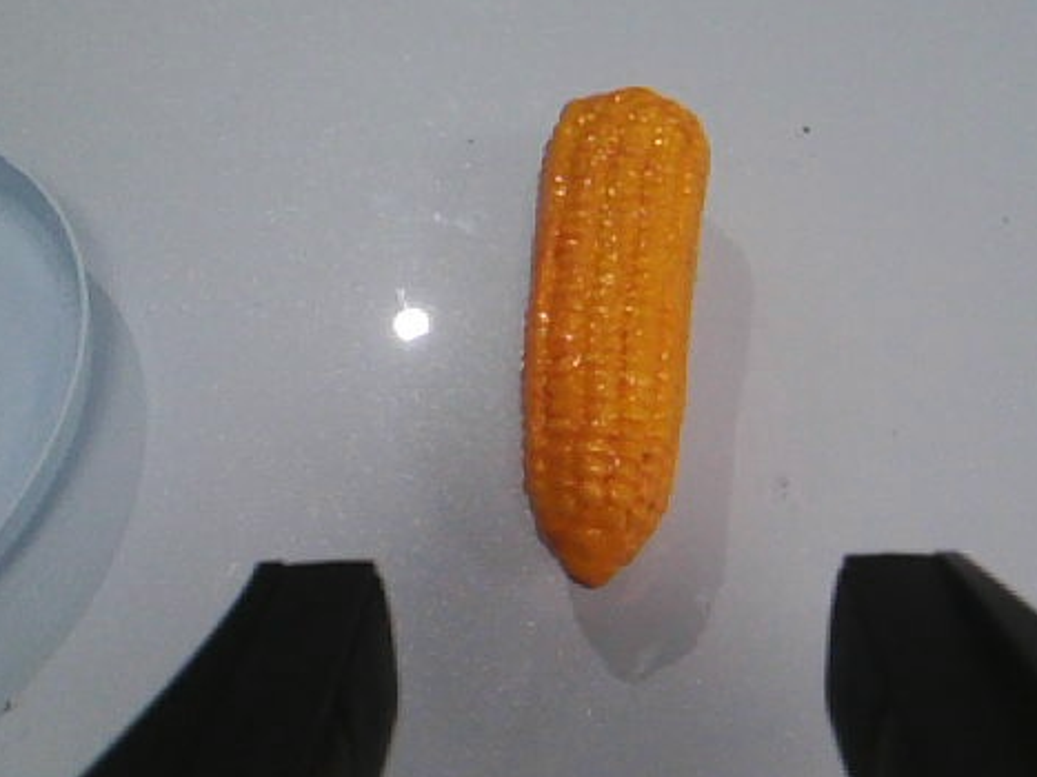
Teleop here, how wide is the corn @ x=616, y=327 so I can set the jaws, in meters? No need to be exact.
0.04 meters
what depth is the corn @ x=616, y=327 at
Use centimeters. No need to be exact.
26 centimeters
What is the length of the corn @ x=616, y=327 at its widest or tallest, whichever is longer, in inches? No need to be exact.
5 inches
